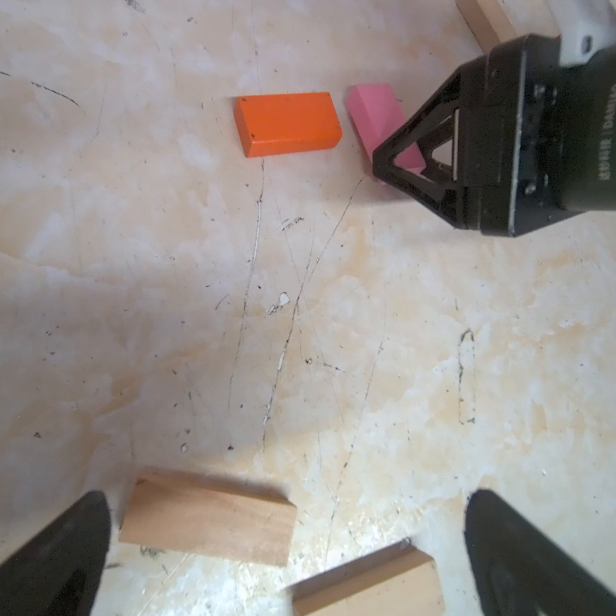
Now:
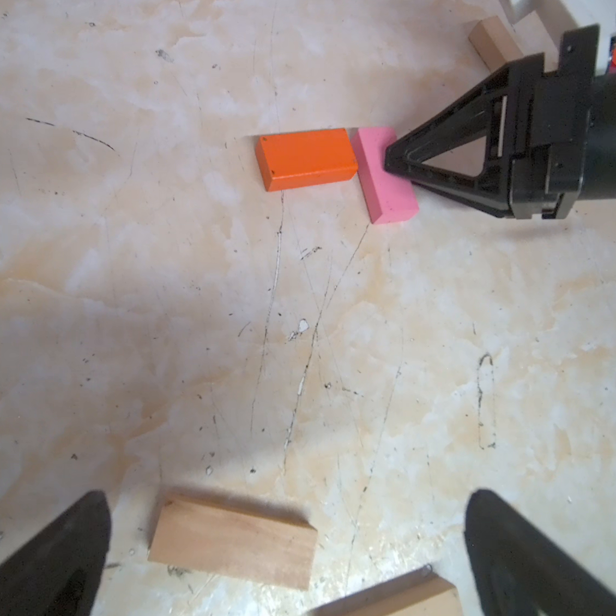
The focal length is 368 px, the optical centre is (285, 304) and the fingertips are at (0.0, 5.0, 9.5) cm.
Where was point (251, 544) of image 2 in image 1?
[228, 522]
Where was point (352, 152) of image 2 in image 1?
[336, 119]
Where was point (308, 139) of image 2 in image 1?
[291, 103]
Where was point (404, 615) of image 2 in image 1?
[383, 588]
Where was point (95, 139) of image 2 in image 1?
[57, 93]
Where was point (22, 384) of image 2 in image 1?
out of view
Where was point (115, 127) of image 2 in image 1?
[79, 81]
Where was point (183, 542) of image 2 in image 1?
[157, 522]
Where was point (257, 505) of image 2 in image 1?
[235, 483]
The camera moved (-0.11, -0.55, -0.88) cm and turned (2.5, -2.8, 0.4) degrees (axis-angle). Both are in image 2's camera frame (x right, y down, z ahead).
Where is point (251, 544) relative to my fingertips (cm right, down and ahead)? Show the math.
Match in image 1: (228, 522)
Lens distortion: small
With the camera's turn undone = (228, 522) rotated by (-2.5, 2.8, -0.4) degrees = (247, 543)
Parallax in x = 247 − 251 = -4 px, too small to triangulate
Estimated depth ≈ 17.1 cm
Right of the camera ≈ -1.6 cm
Down from the camera ≈ 10.5 cm
From the fingertips = (right, down, depth) − fingertips = (-1.6, 10.5, 17.1) − (0.0, 5.0, 9.5) = (-1.6, 5.5, 7.6) cm
Would the fingertips close on that exact spot? no
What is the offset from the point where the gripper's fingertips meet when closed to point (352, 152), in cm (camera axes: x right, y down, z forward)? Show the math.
Match in image 1: (336, 119)
Lens distortion: small, but non-square pixels can throw off triangulation
Estimated depth ≈ 23.9 cm
Right of the camera ≈ 4.3 cm
Down from the camera ≈ -9.3 cm
From the fingertips = (right, down, depth) − fingertips = (4.3, -9.3, 23.9) − (0.0, 5.0, 9.5) = (4.3, -14.3, 14.4) cm
Would the fingertips close on that exact spot? no
